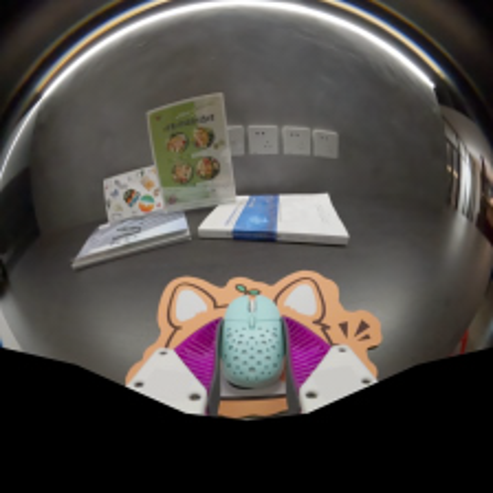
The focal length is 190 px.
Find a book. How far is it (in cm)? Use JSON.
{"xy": [311, 218], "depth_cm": 40.0}
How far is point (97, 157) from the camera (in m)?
0.46
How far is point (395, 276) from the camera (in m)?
0.25
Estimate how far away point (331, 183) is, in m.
0.59
